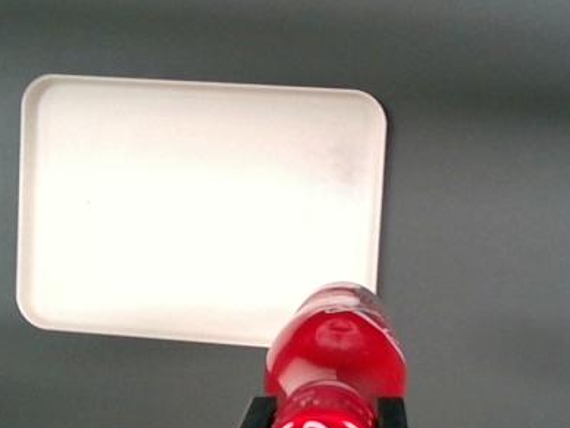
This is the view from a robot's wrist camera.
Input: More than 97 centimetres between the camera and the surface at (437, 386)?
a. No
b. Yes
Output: a
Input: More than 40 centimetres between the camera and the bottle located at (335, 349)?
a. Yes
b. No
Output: b
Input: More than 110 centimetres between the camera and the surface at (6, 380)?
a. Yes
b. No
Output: b
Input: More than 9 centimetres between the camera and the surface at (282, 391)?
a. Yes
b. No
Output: a
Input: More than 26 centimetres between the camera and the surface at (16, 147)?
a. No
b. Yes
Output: b
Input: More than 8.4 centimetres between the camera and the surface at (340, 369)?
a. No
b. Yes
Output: b
